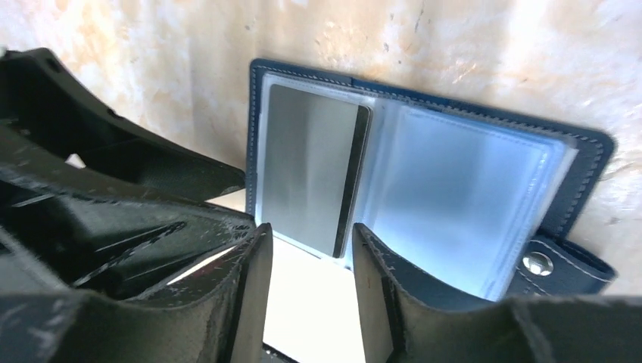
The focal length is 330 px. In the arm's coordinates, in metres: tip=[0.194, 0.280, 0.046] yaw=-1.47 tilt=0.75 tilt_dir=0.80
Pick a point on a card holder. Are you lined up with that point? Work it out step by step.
Card holder: pixel (546, 213)
Spot straight below the gripper: (338, 210)
Error right in the picture ~ 0.089 m
Error up in the picture ~ 0.016 m
Picture right, in the arm's axes = (cos(yaw), sin(yaw)) = (cos(-1.47), sin(-1.47)) = (0.101, -0.995)
Picture up, in the arm's axes = (-sin(yaw), cos(yaw)) = (0.995, 0.101)
Move = error right * picture right + error up * picture up = 0.089 * (0.101, -0.995) + 0.016 * (0.995, 0.101) = (0.025, -0.087) m
Target = tip + move = (0.194, 0.280) + (0.025, -0.087) = (0.219, 0.193) m
Length of the move = sqrt(0.025**2 + (-0.087)**2) = 0.091 m
Lined up (within 0.02 m)? 0.091 >= 0.02, so no
